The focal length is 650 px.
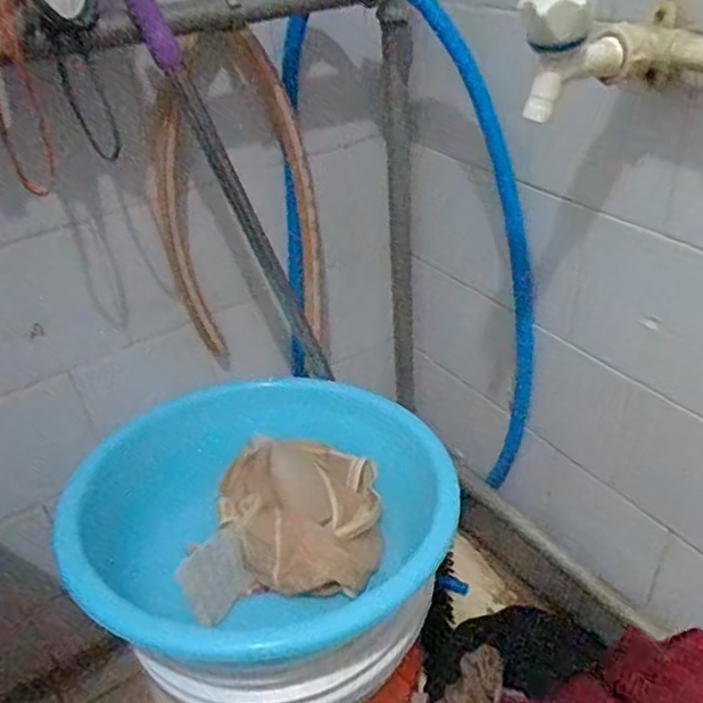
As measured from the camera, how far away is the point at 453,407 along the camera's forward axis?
0.93 m

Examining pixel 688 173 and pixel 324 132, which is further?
pixel 324 132

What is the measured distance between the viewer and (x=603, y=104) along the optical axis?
525 millimetres

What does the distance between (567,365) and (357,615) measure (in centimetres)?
33.3

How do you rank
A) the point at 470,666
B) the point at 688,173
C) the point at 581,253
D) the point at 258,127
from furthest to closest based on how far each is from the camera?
1. the point at 470,666
2. the point at 258,127
3. the point at 581,253
4. the point at 688,173

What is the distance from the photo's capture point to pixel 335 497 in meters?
0.68

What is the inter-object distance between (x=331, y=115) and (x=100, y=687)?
0.77 metres

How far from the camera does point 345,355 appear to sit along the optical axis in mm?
926

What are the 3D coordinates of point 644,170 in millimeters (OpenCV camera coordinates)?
(237, -147, 523)

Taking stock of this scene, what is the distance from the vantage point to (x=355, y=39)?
0.72m

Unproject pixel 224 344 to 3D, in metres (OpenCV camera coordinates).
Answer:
(-0.154, -0.009, 0.797)

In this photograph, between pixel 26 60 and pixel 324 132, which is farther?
pixel 324 132

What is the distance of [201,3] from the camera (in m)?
0.57

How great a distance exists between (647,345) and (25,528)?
718 mm

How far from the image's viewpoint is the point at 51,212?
631mm

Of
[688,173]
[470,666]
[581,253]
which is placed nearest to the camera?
[688,173]

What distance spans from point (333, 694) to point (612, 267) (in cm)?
44.5

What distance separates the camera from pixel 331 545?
1.989 ft

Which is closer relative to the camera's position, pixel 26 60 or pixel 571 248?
pixel 26 60

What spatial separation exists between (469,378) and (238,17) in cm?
50.1

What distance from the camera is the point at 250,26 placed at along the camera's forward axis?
61.5 centimetres

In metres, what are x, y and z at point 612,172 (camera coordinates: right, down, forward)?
(0.222, -0.152, 0.548)

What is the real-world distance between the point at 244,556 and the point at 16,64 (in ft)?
1.49
